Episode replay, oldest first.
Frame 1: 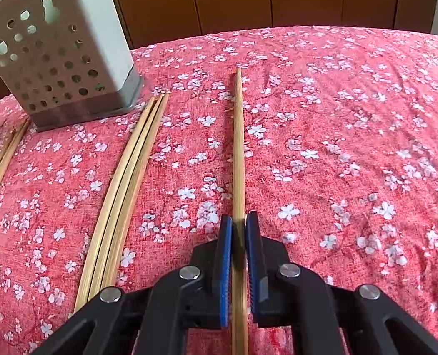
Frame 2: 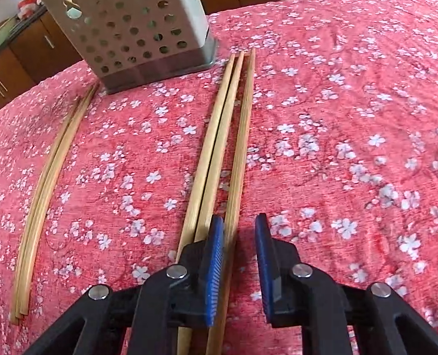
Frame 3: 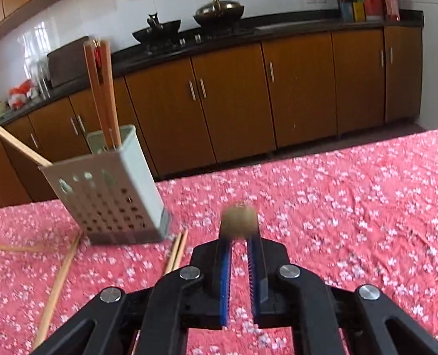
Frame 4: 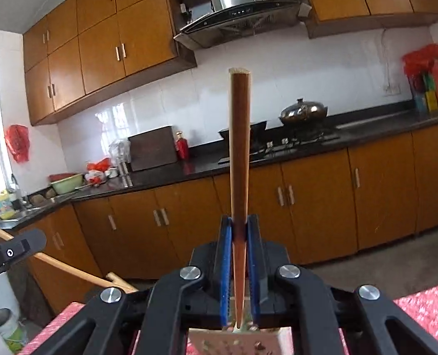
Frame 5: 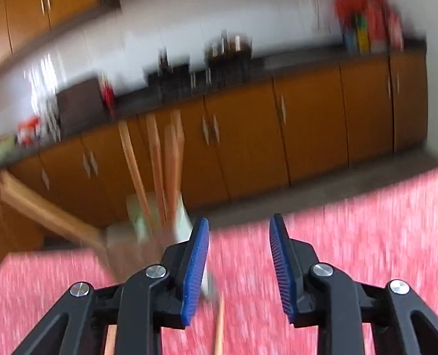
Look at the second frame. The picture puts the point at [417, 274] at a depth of four inches.
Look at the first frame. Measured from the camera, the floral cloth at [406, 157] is five inches away.
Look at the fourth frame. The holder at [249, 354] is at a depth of eleven inches.
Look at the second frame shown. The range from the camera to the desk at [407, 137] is five inches.
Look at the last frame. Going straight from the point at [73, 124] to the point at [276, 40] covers sixty-four inches.
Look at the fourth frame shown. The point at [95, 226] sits sixty-eight inches from the camera.
